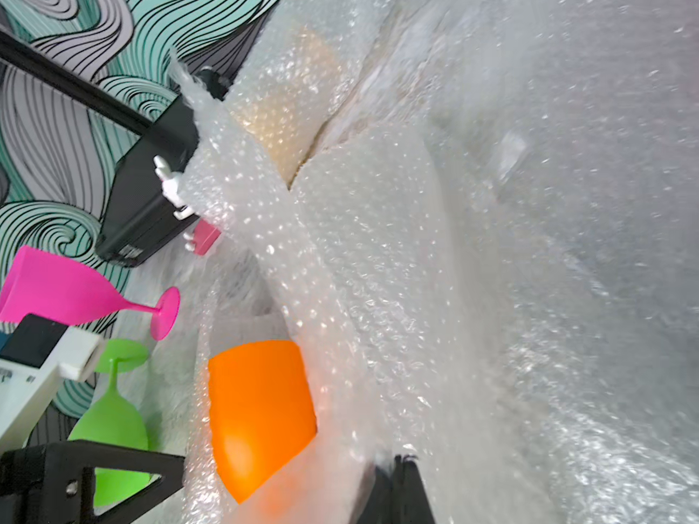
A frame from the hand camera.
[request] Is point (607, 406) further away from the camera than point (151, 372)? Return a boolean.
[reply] false
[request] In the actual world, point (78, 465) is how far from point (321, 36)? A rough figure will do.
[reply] 40 centimetres
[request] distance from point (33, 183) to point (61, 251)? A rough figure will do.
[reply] 12 centimetres
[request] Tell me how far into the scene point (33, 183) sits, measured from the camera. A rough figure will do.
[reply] 69 centimetres
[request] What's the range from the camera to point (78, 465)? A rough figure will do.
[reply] 23 centimetres
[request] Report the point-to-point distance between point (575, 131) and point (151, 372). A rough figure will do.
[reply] 53 centimetres
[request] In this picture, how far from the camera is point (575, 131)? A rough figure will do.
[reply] 24 centimetres
